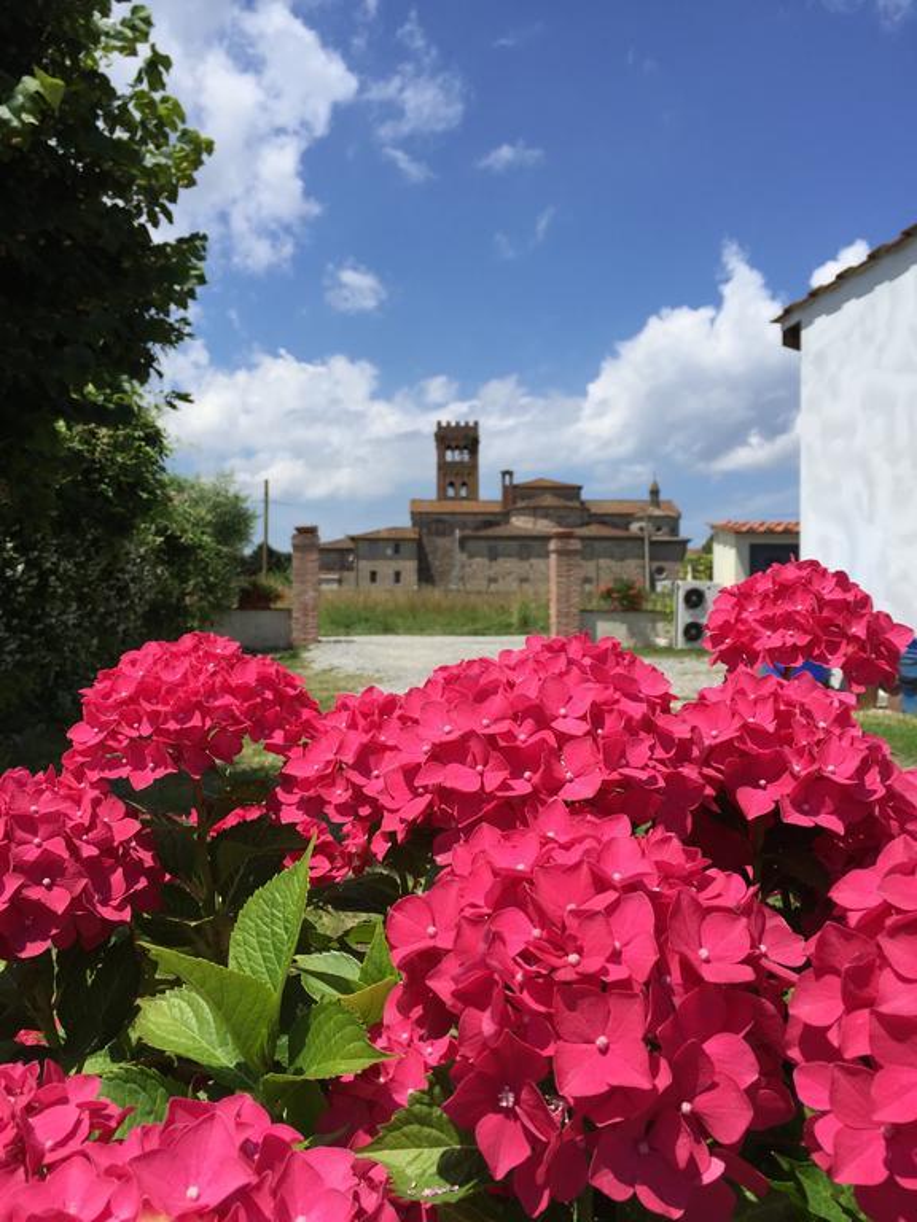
Q: real length of the hydrangea blossom cluster at pixel 491,751?
A: 8.5 in
Q: What's the pink hydrangea flower at pixel 599,1009's width?
A: 6.6 in
Q: Depth estimate for the pink hydrangea flower at pixel 599,1009, please.
A: 18.9 in
